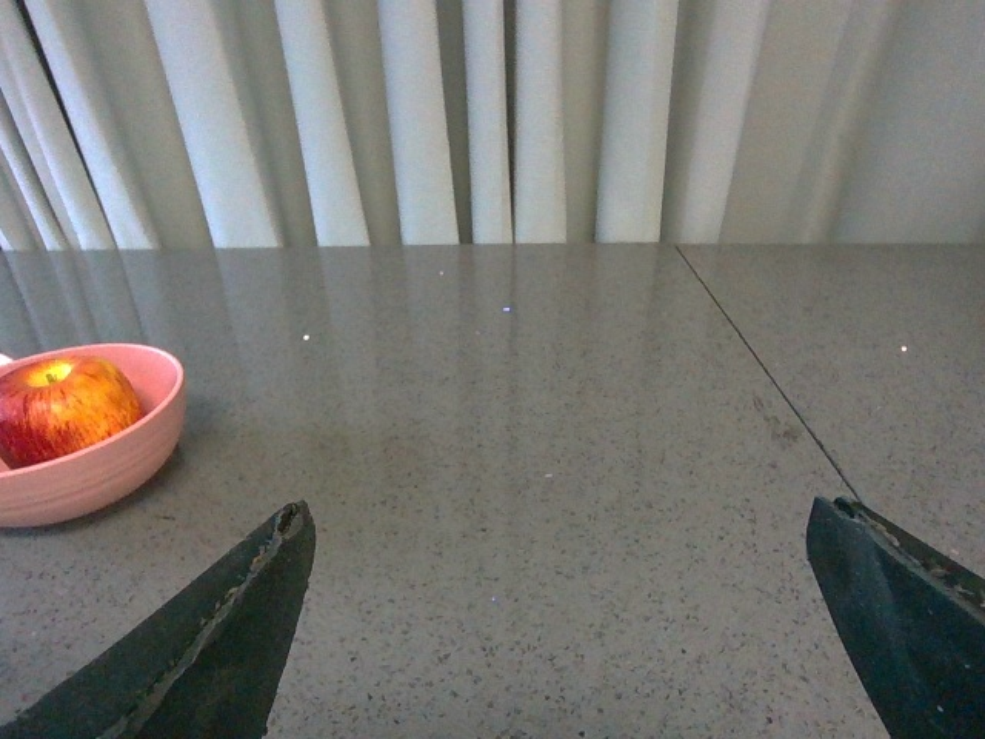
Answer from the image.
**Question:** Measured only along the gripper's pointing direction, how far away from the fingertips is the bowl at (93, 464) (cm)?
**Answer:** ~16.3 cm.

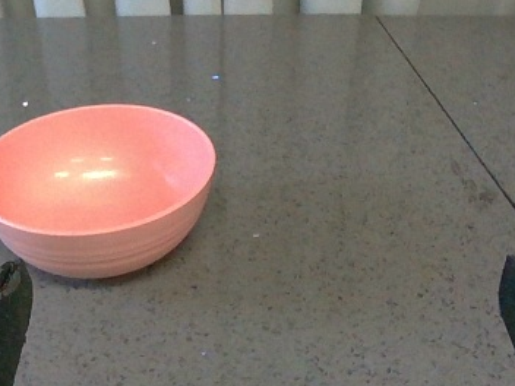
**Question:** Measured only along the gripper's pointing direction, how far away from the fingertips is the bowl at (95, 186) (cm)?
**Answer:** ~25.6 cm.

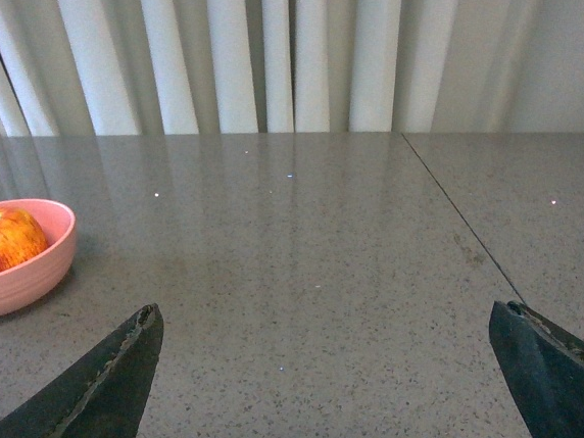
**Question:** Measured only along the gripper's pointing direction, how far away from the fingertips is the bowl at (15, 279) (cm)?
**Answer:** ~16.3 cm.

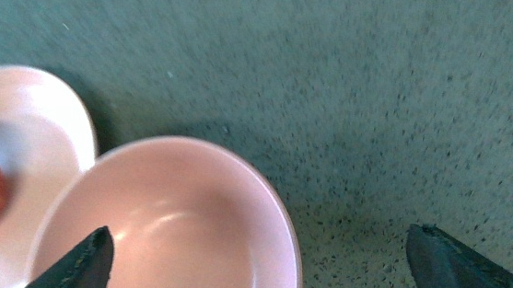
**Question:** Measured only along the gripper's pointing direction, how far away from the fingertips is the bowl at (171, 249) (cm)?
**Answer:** ~9.2 cm.

